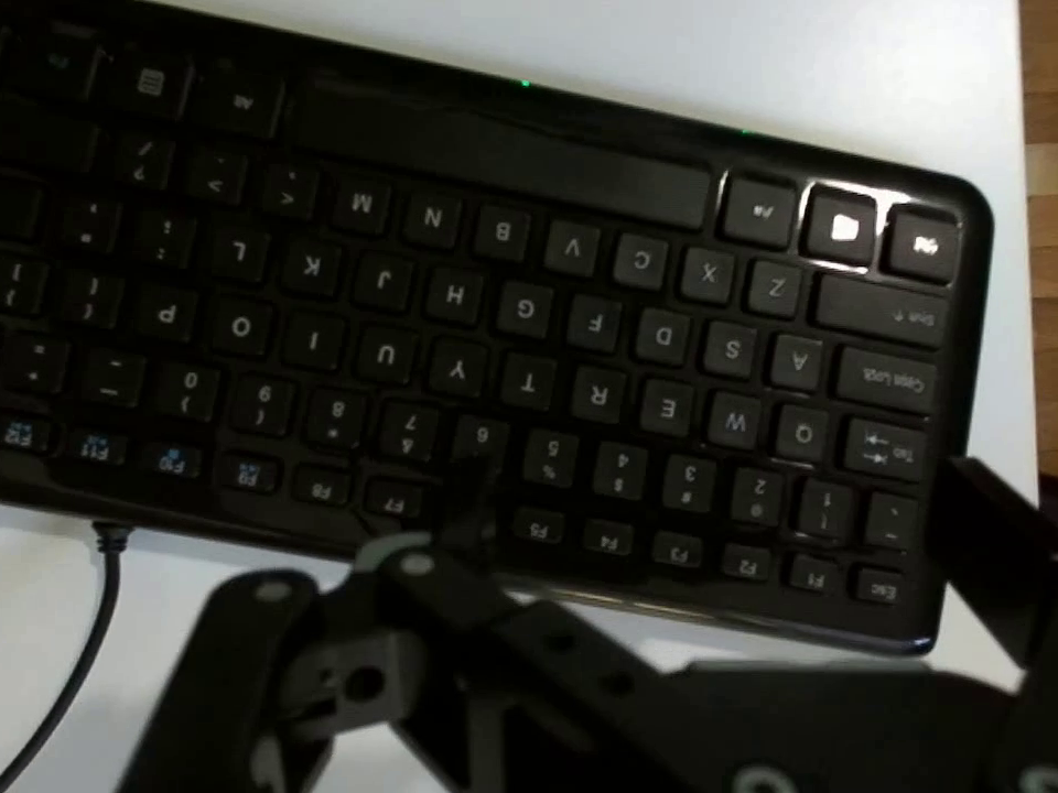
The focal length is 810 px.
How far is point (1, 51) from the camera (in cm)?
20.8
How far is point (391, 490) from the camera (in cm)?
21.1
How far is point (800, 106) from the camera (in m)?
0.239
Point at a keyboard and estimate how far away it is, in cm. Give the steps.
Location: (271, 268)
Opposite edges: (349, 554), (432, 64)
Size in the image = sqrt((432 - 349)**2 + (554 - 64)**2) = 497 px
True size ~ 13.4 cm
Depth = focal length * true size / size in the image = 810 * 13.4 / 497 = 21.8 cm
